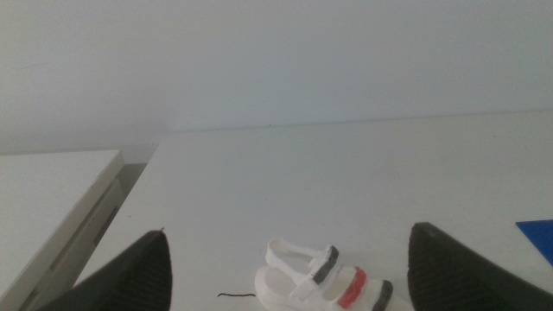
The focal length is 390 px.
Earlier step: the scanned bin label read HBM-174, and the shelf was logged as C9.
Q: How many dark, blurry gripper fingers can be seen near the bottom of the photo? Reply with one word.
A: Two
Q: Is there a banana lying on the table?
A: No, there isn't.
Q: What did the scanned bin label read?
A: It read HBM-174.
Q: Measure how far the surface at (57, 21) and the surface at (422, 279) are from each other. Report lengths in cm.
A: 61.3 centimetres
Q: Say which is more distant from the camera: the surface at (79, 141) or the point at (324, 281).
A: the surface at (79, 141)
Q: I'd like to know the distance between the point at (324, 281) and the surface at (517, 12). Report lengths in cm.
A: 48.9 centimetres
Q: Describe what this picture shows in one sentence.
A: A white object with straps and black and red bands lies on a pale surface in front of a plain wall, with dark gripper fingers at the bottom and a bit of something blue at the right edge.
